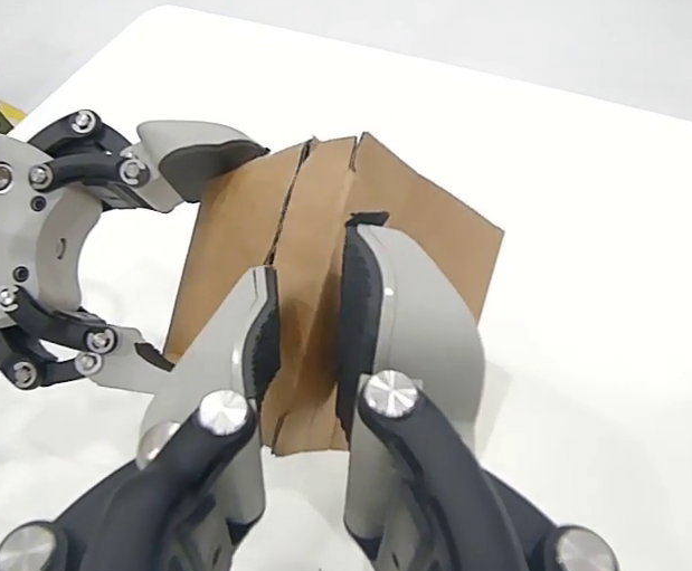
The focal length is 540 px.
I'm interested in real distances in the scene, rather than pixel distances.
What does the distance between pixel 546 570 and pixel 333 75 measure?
0.394 metres

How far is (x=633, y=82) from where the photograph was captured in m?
1.223

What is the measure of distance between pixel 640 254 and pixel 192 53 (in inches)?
16.00

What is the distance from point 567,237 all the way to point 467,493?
249 mm

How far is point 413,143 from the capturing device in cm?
35.8

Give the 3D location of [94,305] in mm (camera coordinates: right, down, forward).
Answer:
(-175, 15, 353)

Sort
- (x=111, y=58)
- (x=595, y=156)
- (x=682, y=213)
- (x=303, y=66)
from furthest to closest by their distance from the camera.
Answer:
(x=111, y=58) > (x=303, y=66) > (x=595, y=156) > (x=682, y=213)

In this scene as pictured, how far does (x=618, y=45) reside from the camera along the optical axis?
51.14 inches

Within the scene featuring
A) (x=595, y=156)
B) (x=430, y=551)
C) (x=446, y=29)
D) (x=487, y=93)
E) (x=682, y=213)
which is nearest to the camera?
(x=430, y=551)

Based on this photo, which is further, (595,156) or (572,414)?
(595,156)

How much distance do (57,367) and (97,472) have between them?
4.84 inches

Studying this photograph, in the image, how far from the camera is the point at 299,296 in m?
0.132

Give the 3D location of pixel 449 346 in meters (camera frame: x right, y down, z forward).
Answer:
(0.018, 0.012, 0.103)

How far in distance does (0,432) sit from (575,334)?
339 millimetres

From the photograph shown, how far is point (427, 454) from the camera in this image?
8.1cm

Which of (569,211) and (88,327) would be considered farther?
(569,211)

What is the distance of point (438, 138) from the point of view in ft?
1.165

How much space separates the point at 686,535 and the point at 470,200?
19.7cm

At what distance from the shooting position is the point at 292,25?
1.678 metres

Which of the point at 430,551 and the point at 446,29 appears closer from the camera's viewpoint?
the point at 430,551

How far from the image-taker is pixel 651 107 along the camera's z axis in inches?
46.14

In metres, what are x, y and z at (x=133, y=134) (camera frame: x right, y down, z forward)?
(-0.185, -0.126, 0.440)

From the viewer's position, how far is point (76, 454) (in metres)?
0.301
